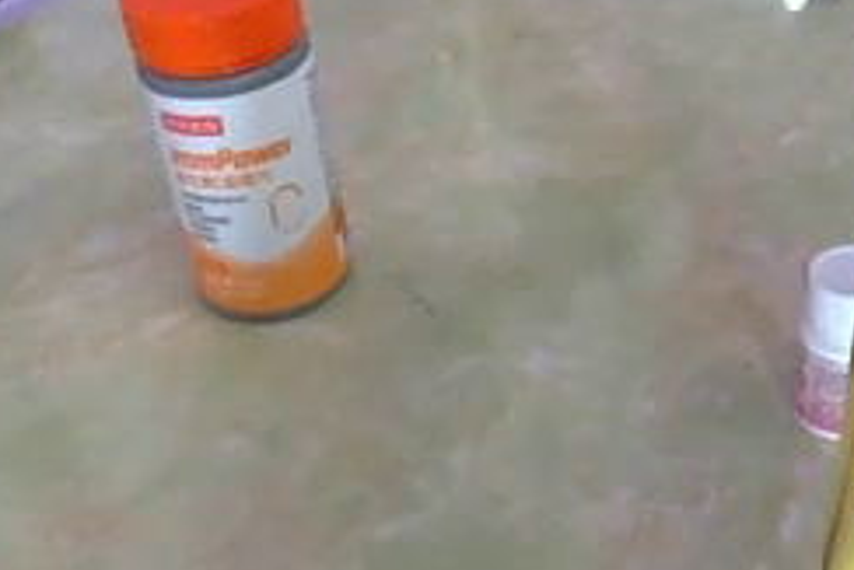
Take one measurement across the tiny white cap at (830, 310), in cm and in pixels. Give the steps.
Actual size ≈ 3.1 cm
Edge pixels: (822, 355), (842, 245)
Apparent size = √((842 - 822)² + (355 - 245)²) = 112 px
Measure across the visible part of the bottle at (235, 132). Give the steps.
Actual size ≈ 4.8 cm
Edge pixels: (160, 148), (317, 116)
Apparent size = √((317 - 160)² + (148 - 116)²) = 160 px
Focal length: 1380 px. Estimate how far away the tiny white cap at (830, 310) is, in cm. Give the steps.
Distance = focal length × actual size / apparent size = 1380 × 3.1 / 112 = 38.2 cm
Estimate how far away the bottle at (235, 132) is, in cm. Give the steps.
Distance = focal length × actual size / apparent size = 1380 × 4.8 / 160 = 41.4 cm
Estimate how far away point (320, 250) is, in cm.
44.6
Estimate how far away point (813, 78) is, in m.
0.561
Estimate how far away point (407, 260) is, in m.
0.476
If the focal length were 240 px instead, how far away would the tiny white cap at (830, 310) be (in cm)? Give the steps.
Distance = focal length × actual size / apparent size = 240 × 3.1 / 112 = 6.6 cm
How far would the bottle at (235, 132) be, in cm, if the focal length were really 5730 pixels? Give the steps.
Distance = focal length × actual size / apparent size = 5730 × 4.8 / 160 = 171.9 cm
